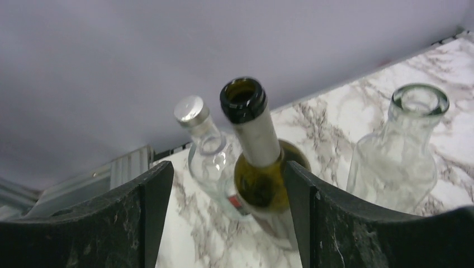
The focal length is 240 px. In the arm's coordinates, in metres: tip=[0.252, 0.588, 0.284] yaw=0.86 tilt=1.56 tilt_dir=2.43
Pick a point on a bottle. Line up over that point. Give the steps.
Bottle: pixel (267, 152)
Spot straight below the gripper: (256, 216)
Offset right in the picture ≈ 0.021 m
Offset up in the picture ≈ 0.021 m
Picture right, in the arm's axes = (cos(yaw), sin(yaw)) = (cos(0.86), sin(0.86)) = (0.652, 0.758)
Picture up, in the arm's axes = (-sin(yaw), cos(yaw)) = (-0.758, 0.652)
Move = offset right × picture right + offset up × picture up = 0.021 × (0.652, 0.758) + 0.021 × (-0.758, 0.652) = (-0.002, 0.030) m
Target = tip + move = (0.252, 0.588) + (-0.002, 0.030) = (0.250, 0.618) m
Distance to move = √((-0.002)² + 0.030²) = 0.030 m
Lined up before moving (within 0.02 m)? 0.030 ≥ 0.02, so no
